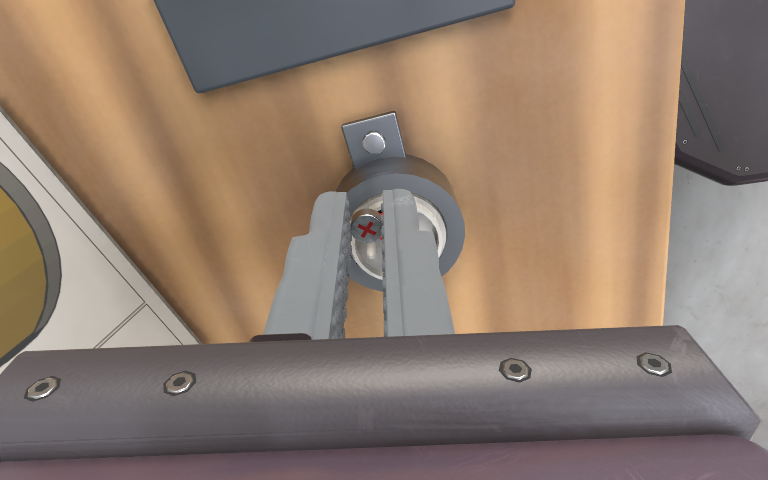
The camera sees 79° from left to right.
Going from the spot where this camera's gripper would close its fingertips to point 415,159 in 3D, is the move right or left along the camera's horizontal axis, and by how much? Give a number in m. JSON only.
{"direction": "right", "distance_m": 0.020}

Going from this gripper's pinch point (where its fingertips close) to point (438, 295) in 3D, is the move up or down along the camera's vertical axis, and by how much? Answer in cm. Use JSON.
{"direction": "down", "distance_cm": 2.1}

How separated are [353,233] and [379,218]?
0.011 meters

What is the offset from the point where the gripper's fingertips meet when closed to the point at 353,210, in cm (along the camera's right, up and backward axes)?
(-0.7, 0.4, -3.4)

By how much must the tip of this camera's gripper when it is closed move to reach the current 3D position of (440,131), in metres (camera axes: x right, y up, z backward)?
(0.031, 0.039, -0.041)

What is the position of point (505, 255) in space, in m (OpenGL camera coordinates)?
(0.061, -0.008, -0.238)

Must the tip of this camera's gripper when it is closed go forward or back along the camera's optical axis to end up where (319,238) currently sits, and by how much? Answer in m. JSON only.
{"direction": "back", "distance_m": 0.034}

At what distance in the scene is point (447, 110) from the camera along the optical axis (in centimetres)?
20.0

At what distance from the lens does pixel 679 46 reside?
18.8 cm

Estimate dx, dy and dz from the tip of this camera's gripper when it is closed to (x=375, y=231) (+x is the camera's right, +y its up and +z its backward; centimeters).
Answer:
(0.3, -0.5, -0.1)

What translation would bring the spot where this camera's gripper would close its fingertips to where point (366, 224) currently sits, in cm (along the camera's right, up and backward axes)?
(0.0, -0.3, 0.0)

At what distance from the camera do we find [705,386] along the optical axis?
6.7cm

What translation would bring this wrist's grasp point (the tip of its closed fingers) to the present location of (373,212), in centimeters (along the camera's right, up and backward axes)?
(0.2, 0.1, 0.0)

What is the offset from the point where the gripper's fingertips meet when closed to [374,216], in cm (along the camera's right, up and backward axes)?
(0.3, 0.0, 0.2)

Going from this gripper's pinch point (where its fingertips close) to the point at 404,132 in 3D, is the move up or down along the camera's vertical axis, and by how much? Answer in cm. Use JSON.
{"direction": "up", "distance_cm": 3.8}

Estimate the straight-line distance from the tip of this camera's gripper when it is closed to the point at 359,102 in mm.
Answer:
60

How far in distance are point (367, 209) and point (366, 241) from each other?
11 mm

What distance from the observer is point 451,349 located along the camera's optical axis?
75 mm

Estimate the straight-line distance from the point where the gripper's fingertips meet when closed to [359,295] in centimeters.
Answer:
9.4
